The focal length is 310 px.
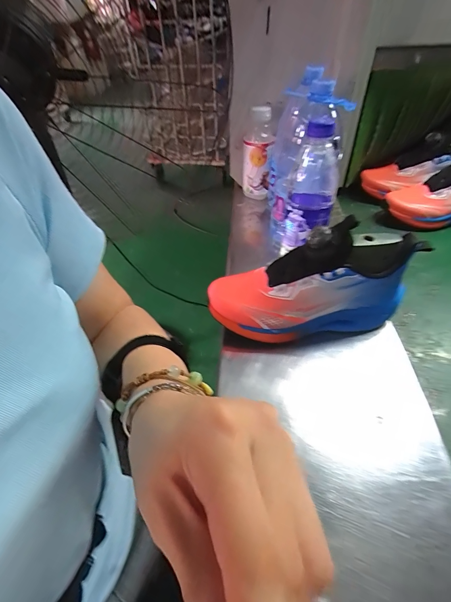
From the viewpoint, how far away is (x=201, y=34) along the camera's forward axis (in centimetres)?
158.1

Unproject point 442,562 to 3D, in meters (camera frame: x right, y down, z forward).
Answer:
(0.175, 0.210, 0.247)

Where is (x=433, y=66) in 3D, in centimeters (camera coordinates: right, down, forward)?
(39.2, -44.0, 57.6)

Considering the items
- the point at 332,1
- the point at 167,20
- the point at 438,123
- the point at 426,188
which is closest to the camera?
the point at 332,1

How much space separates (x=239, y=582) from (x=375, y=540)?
247 mm

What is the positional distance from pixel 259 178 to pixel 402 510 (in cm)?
60.2

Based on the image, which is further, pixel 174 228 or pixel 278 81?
pixel 174 228

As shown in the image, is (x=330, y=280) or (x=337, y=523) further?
(x=330, y=280)

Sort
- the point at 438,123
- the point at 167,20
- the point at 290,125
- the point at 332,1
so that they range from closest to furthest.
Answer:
the point at 332,1
the point at 290,125
the point at 438,123
the point at 167,20

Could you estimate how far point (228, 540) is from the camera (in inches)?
3.57

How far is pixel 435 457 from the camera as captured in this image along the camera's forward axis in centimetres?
29.9

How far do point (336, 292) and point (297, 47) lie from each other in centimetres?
38.3

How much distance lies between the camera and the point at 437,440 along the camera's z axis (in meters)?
0.308

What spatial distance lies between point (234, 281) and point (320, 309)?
0.378 feet

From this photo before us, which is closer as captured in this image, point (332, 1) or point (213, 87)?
point (332, 1)

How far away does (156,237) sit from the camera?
2089 millimetres

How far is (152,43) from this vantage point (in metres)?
1.746

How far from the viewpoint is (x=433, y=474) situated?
0.290 metres

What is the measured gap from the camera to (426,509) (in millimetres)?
272

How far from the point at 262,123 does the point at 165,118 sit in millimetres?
1818

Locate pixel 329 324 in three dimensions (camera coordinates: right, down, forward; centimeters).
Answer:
(13.8, 3.1, 40.6)

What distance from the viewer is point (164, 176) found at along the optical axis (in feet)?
7.621

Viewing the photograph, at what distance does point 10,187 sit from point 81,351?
107mm
